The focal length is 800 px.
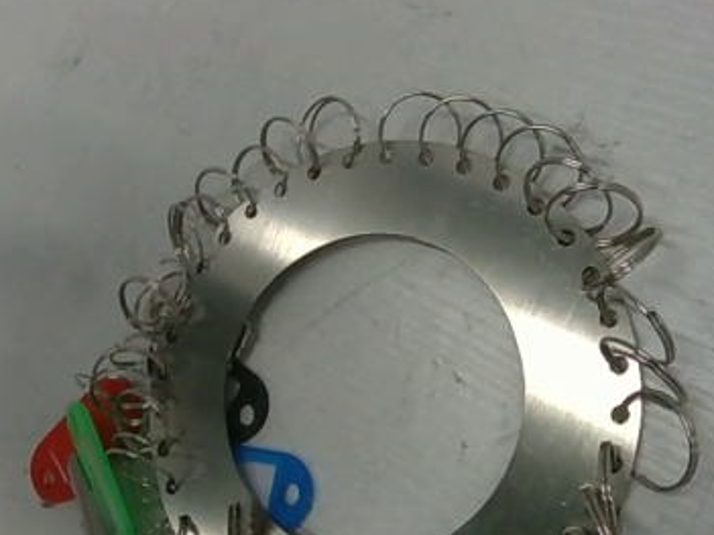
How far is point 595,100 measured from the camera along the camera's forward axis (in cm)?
19.8

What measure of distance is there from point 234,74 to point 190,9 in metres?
0.033

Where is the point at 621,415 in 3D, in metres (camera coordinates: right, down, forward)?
(0.059, 0.033, 0.178)

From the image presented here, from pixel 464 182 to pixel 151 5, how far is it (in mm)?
137

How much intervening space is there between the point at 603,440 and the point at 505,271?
1.83 inches

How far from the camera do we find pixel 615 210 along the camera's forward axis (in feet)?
0.626

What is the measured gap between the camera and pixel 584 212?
0.194m

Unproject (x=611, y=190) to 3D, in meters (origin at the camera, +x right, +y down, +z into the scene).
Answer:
(0.057, -0.017, 0.184)

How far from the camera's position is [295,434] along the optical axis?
0.217m

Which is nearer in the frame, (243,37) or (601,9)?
(601,9)

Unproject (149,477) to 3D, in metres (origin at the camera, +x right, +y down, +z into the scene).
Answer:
(-0.061, 0.061, 0.230)

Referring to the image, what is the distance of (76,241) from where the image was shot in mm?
270

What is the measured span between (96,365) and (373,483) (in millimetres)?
102

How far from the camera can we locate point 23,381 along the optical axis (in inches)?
10.60

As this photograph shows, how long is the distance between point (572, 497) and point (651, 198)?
0.071 m

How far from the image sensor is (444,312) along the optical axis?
20.5cm

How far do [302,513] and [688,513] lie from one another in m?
0.096

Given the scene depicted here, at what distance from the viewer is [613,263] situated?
0.612 feet

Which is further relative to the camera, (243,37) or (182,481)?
(243,37)

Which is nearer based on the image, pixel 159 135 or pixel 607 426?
pixel 607 426

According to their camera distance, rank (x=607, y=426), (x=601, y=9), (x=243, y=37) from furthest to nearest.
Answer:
(x=243, y=37) → (x=601, y=9) → (x=607, y=426)

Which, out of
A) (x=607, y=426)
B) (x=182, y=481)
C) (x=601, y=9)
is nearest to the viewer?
(x=607, y=426)

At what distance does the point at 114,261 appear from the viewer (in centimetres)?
26.0
